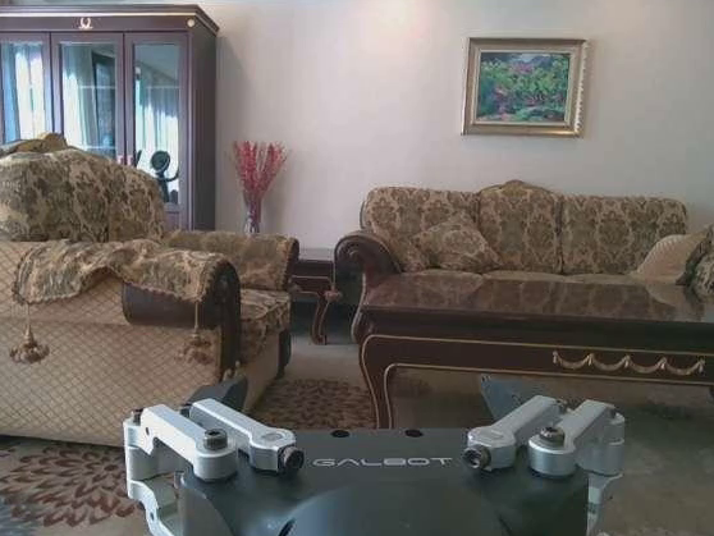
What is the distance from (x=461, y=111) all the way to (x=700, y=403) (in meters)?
2.31

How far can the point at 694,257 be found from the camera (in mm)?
2833

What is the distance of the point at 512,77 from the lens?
3.55m

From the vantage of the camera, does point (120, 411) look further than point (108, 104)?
No

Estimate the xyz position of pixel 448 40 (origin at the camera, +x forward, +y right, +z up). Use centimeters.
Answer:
(356.8, 64.2, 160.5)

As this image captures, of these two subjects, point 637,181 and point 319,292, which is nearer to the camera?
point 319,292

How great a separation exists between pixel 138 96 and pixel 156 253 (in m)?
2.50

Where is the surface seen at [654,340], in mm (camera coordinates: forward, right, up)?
(1606, 934, -230)

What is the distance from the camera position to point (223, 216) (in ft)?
12.55

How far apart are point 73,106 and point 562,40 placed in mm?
3423

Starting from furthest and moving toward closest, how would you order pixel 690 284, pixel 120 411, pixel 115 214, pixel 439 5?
pixel 439 5
pixel 690 284
pixel 115 214
pixel 120 411

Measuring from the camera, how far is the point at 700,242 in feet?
9.25

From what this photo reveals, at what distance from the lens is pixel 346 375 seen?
98.28 inches

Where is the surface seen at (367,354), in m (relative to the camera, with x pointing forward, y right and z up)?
(1.691, 0.035, -0.292)

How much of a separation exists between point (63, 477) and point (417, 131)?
9.917 ft

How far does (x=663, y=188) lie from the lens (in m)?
3.56

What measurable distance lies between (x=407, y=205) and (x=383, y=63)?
1.08 metres

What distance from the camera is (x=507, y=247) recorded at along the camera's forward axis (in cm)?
334.9

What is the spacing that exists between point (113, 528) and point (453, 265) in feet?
7.56

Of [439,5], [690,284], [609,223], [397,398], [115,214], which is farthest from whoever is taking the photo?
[439,5]

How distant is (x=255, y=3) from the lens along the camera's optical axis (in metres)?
3.64

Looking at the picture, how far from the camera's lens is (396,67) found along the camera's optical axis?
361.5cm

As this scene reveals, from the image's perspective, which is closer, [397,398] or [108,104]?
[397,398]
